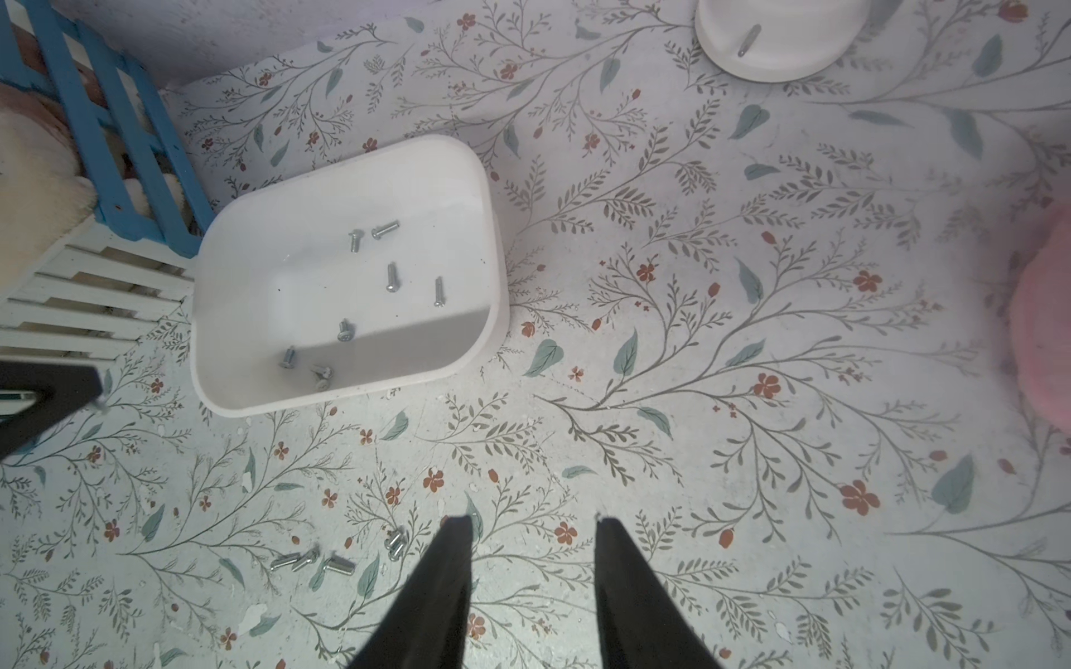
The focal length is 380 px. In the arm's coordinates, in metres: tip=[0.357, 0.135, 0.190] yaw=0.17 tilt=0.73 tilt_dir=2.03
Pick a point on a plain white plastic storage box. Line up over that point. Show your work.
Plain white plastic storage box: at (280, 284)
Spot straight below the gripper: (595, 464)
Offset right in the image ≈ -0.288 m
Offset up in the image ≈ 0.143 m
Image right, in the arm's axes = (cos(yaw), sin(yaw)) = (cos(0.17), sin(0.17)) = (0.986, 0.169)
Image up, in the arm's axes = (-sin(yaw), cos(yaw)) = (-0.169, 0.986)
Move = offset right × image right + offset up × image up = -0.288 × (0.986, 0.169) + 0.143 × (-0.169, 0.986) = (-0.308, 0.092) m
Goal = tip + move = (0.357, 0.135) + (-0.308, 0.092) = (0.049, 0.227) m
Distance to move = √((-0.308)² + 0.092²) = 0.321 m
Already lined up (within 0.02 m)? 0.321 ≥ 0.02, so no
